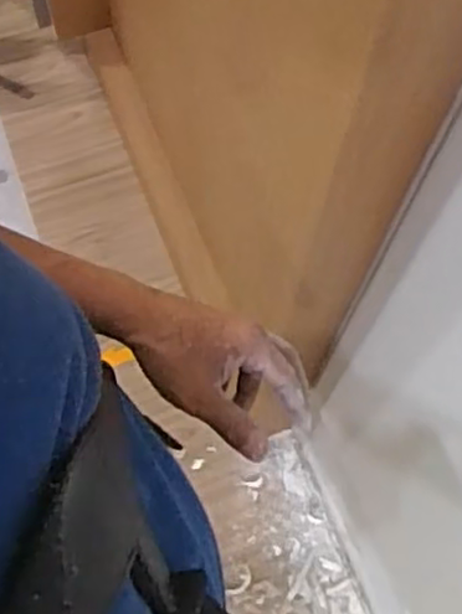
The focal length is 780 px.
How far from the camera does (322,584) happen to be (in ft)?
4.65

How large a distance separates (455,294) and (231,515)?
894 millimetres

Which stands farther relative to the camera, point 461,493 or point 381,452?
point 381,452

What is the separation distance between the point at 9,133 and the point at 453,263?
50.01 inches

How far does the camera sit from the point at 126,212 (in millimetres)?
1640

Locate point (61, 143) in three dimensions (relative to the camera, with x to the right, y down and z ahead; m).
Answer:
(-0.369, -0.356, 1.658)

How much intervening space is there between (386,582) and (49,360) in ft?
3.40

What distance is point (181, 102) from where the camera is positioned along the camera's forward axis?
1.49m

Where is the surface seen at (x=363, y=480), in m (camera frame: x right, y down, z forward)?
(0.180, 0.231, 1.125)

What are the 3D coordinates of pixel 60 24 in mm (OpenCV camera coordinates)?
(-368, -607, 1601)

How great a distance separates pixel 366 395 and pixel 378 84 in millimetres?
527

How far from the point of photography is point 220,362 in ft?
1.78

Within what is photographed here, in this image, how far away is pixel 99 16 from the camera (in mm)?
1556

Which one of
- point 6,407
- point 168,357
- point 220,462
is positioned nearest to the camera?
point 6,407

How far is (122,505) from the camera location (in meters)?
0.37

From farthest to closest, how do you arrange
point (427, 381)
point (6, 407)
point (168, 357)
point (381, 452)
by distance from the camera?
point (381, 452)
point (427, 381)
point (168, 357)
point (6, 407)

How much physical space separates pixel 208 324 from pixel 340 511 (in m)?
0.97

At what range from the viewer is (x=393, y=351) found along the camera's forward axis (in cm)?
83.2

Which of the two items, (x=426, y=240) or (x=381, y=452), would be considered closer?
(x=426, y=240)

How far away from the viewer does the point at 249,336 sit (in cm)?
55.4

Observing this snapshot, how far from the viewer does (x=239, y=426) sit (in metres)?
0.55

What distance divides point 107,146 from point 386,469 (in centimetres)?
96.7

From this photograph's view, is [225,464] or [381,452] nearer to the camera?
[381,452]
